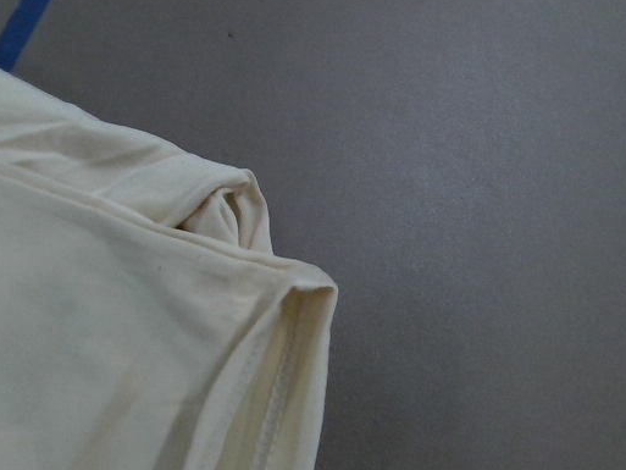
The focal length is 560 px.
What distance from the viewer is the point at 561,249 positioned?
0.23 metres

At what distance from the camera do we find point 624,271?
0.761 feet

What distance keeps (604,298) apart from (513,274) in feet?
0.13

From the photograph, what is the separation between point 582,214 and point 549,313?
4.5 cm

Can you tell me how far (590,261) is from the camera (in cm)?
23.1

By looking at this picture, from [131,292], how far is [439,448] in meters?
0.12

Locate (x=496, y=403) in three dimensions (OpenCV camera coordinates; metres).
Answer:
(0.067, 0.062, 0.208)

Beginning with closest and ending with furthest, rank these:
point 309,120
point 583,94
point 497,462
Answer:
point 497,462
point 309,120
point 583,94

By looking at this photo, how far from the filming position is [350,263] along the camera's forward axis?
21.3 cm

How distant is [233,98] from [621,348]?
180 mm

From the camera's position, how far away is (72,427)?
0.17 m

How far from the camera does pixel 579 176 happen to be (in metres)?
0.24

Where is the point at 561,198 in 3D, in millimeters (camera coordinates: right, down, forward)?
(101, -15, 236)

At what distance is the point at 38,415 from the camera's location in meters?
0.17

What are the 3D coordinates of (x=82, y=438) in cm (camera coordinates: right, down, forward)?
(-7.3, 6.4, 17.3)

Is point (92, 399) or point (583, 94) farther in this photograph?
point (583, 94)

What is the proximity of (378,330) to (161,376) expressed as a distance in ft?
0.26

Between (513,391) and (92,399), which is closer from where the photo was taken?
(92,399)

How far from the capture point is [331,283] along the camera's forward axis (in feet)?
0.62

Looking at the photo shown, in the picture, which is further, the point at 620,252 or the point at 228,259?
the point at 620,252

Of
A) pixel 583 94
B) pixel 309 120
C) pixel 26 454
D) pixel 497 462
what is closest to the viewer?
pixel 26 454

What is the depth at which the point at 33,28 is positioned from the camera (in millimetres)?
215

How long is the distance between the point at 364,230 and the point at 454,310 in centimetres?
4.6
